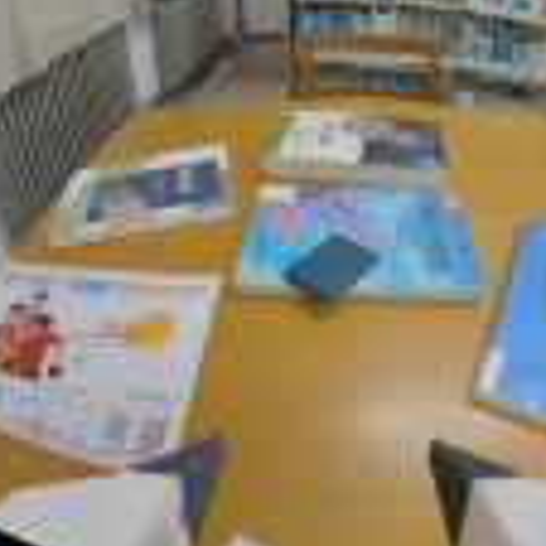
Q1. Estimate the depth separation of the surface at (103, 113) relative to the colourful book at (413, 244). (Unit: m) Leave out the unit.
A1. 1.460

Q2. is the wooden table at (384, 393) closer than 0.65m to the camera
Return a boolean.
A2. true

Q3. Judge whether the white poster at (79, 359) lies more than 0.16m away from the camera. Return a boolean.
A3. true

